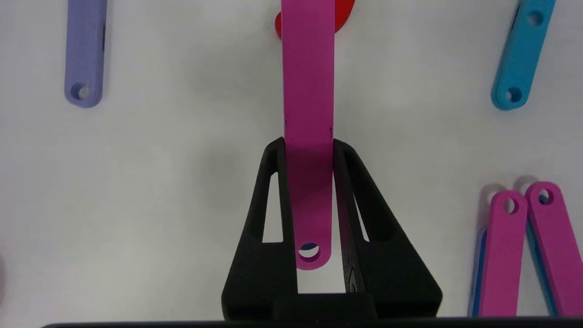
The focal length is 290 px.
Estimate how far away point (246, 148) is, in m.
0.179
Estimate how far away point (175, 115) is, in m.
0.179
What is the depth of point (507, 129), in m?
0.184
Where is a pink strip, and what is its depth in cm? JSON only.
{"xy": [309, 90], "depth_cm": 11.2}
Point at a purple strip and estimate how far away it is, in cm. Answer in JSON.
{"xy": [85, 49], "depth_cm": 17.3}
